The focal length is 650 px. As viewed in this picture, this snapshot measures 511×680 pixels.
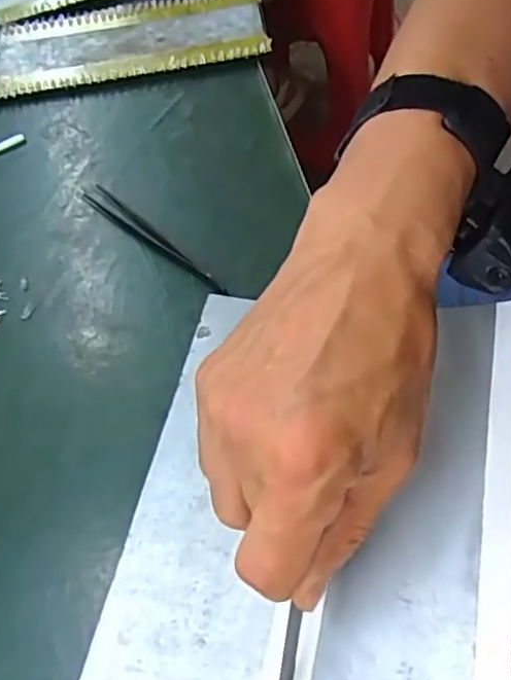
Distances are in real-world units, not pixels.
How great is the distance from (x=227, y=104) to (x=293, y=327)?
254mm

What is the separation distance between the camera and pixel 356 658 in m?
0.250

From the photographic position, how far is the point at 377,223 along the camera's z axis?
0.239 m

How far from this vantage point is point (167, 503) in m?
0.296

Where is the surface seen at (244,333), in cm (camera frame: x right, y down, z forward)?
(-0.4, -0.3, 24.3)

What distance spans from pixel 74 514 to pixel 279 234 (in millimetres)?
181

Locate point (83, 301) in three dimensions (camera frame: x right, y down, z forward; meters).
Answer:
(-0.095, -0.022, 0.363)

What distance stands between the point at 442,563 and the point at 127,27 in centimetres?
42.1

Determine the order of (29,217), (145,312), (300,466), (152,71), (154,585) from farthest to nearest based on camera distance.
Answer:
(152,71) → (29,217) → (145,312) → (154,585) → (300,466)

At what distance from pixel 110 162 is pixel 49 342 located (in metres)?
0.131

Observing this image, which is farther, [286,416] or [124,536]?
[124,536]

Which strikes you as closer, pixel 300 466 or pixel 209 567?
pixel 300 466

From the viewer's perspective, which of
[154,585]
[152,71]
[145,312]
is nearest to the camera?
[154,585]

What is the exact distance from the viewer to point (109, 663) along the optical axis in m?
0.267

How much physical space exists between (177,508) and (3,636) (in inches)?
3.38

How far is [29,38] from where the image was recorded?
47.4 cm

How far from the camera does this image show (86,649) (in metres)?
0.275

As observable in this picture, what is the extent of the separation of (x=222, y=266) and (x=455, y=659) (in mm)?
218

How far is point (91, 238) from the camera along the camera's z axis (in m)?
0.382

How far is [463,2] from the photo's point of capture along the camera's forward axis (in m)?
0.297

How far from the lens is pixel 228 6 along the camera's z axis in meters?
0.465

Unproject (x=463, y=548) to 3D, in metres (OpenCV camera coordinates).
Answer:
(0.079, 0.078, 0.248)

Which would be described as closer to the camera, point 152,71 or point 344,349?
point 344,349
